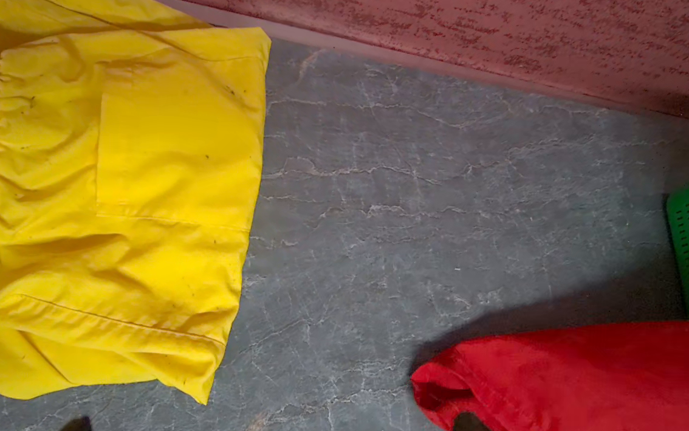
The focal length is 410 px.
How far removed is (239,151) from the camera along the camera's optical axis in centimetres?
33.3

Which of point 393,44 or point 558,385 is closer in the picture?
point 558,385

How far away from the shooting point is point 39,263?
255 millimetres

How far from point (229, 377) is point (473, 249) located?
26.7 centimetres

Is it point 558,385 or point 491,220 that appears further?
point 491,220

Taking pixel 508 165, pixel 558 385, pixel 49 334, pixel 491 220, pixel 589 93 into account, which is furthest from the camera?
pixel 589 93

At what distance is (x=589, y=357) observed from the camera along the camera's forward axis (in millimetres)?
393

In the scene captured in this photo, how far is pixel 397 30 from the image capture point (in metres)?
0.47

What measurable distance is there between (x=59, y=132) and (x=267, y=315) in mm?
213

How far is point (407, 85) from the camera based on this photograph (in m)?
0.47

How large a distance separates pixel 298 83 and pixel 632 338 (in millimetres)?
369

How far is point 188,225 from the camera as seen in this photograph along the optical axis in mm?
310

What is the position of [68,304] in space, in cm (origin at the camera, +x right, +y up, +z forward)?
(-18.9, -5.8, 25.3)

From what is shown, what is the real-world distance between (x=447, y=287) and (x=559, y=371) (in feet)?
0.34

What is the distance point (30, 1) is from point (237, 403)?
361 millimetres

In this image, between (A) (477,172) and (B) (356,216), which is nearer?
(B) (356,216)

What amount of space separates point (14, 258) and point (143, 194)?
0.326 ft

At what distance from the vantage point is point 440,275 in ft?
1.39

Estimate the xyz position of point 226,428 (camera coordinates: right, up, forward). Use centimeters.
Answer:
(-9.3, -15.4, 31.0)

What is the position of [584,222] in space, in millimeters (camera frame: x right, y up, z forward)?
(260, -7, 514)

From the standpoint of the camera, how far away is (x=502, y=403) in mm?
379

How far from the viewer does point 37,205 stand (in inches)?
10.56

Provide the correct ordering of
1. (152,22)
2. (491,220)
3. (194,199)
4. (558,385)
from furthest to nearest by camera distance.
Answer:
(491,220), (558,385), (152,22), (194,199)
